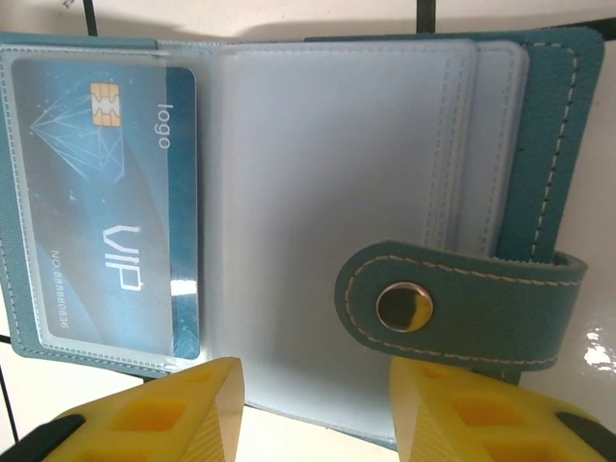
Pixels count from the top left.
### Which would you need a smaller bag to carry, the strap near [486, 313] or the small metal snap near [405, 307]?
The small metal snap.

### Which of the strap near [486, 313] or the small metal snap near [405, 307] would throw a shadow covering less area if both stood equally far from a single light?
The small metal snap.

